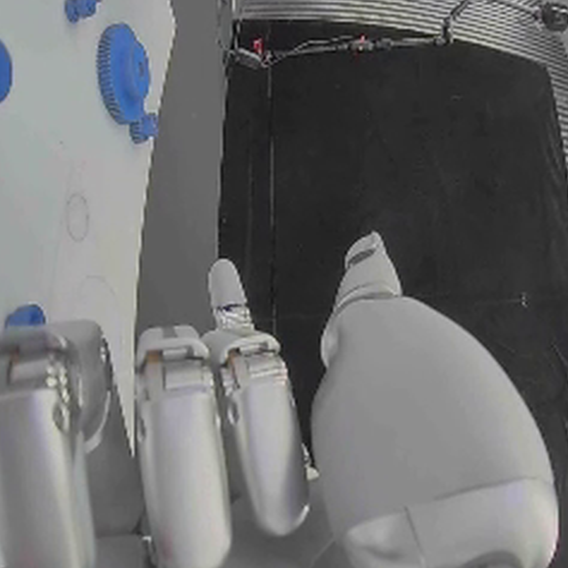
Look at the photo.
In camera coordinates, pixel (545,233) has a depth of 97.1 cm.
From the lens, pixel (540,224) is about 97.4 cm away.
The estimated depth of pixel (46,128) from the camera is 14.7 cm.
